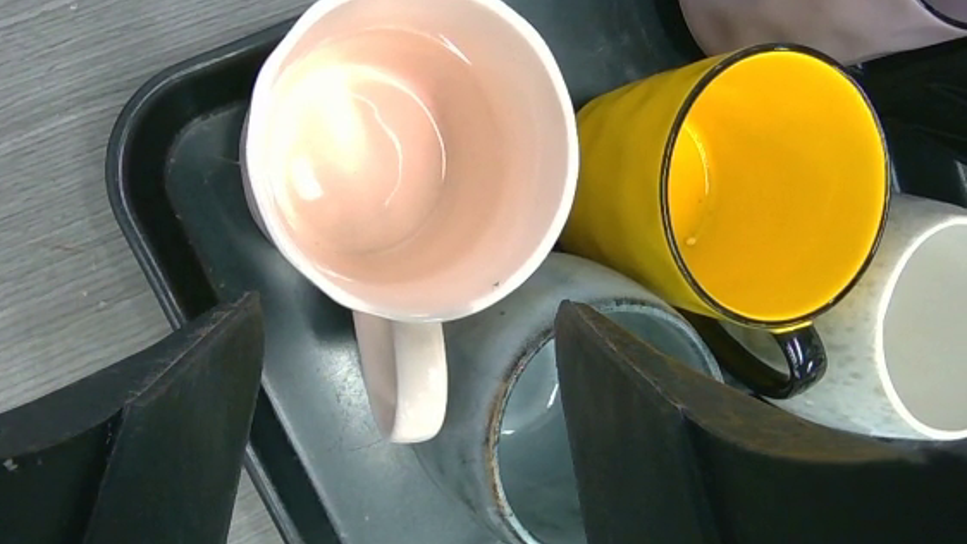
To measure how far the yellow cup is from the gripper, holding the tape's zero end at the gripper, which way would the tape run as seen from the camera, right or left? right
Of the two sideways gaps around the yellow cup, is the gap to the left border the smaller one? no
